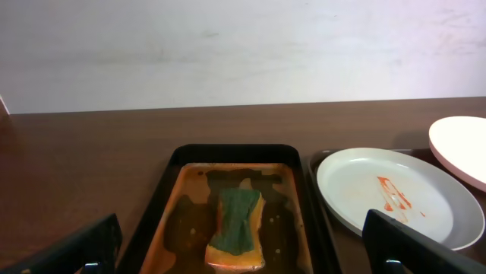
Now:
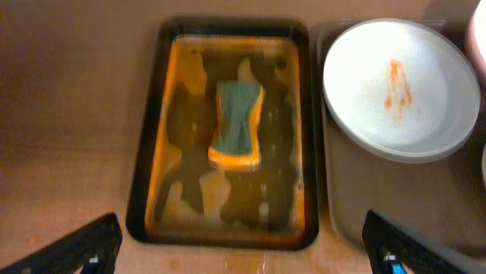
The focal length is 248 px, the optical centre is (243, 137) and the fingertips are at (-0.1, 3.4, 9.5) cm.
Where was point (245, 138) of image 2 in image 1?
[246, 234]
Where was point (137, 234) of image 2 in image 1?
out of view
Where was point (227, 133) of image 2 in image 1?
[227, 230]
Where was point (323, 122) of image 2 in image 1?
[327, 225]
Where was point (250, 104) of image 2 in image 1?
[251, 207]
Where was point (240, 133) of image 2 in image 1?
[240, 231]
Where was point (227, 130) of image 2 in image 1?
[227, 227]
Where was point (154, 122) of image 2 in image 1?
[152, 228]
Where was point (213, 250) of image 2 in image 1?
out of view
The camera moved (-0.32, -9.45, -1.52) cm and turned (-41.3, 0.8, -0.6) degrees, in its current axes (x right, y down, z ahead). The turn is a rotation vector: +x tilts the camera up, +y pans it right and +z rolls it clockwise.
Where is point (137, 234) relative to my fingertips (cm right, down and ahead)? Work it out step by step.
In image 1: out of view, so can't triangulate
Estimated depth ≈ 26.3 cm
Right of the camera ≈ -11.4 cm
Down from the camera ≈ 10.3 cm
From the fingertips = (right, down, depth) − fingertips = (-11.4, 10.3, 26.3) − (-0.1, 3.4, 9.5) = (-11.3, 6.9, 16.8) cm
Between the fingers? no
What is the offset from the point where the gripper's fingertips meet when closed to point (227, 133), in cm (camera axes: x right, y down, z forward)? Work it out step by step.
In image 1: (227, 230)
Lens distortion: small
Without the rotation = (227, 230) rotated by (41.3, -0.8, 0.6) degrees = (223, 43)
Parallax in y = 43 − 133 = -90 px
Pixels from centre = 43 − 137 = -94 px
Depth = (focal length × move down − pixels from centre × move ahead) ÷ parallax = (248 × (-9.45) − (-94) × (-1.52)) ÷ (-90) = (-2343.6 − 142.88) ÷ (-90) = -2486.48 ÷ (-90) = 27.6 cm
Right of the camera = (x − centre x) × depth ÷ focal length = (227 − 243) × 27.6 ÷ 248 = -1.8 cm
Down from the camera = (y − centre y) × depth ÷ focal length = (133 − 137) × 27.6 ÷ 248 = -0.4 cm
From the fingertips = (right, down, depth) − fingertips = (-1.8, -0.4, 27.6) − (-0.1, 3.4, 9.5) = (-1.7, -3.8, 18.1) cm
Between the fingers? no
